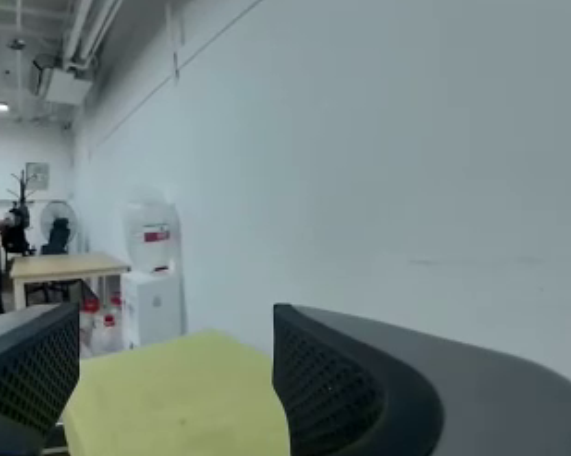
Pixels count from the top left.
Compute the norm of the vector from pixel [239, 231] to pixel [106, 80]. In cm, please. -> 282.4 cm
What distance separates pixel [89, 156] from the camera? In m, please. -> 3.085 m
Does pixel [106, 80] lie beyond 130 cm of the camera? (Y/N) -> Y
